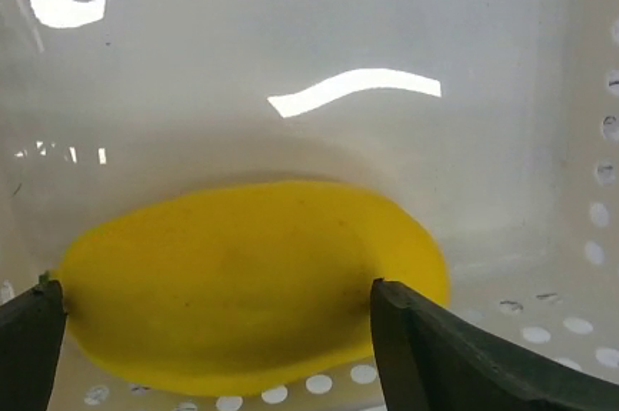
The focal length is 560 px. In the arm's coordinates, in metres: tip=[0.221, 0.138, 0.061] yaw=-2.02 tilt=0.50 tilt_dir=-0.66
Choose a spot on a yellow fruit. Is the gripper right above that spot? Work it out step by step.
Yellow fruit: at (229, 290)
Spot straight below the gripper: (219, 295)
Offset right in the picture: about 0.003 m
Offset up in the picture: about 0.001 m
Picture right, in the arm's axes = (cos(yaw), sin(yaw)) = (cos(-2.02), sin(-2.02)) = (-0.434, -0.901)
Picture up, in the arm's axes = (-sin(yaw), cos(yaw)) = (0.901, -0.434)
Move = offset right * picture right + offset up * picture up = 0.003 * (-0.434, -0.901) + 0.001 * (0.901, -0.434) = (0.000, -0.003) m
Target = tip + move = (0.221, 0.138) + (0.000, -0.003) = (0.221, 0.135) m
Distance to move = sqrt(0.000^2 + (-0.003)^2) = 0.003 m
Lined up (within 0.02 m)? 0.003 < 0.02, so yes
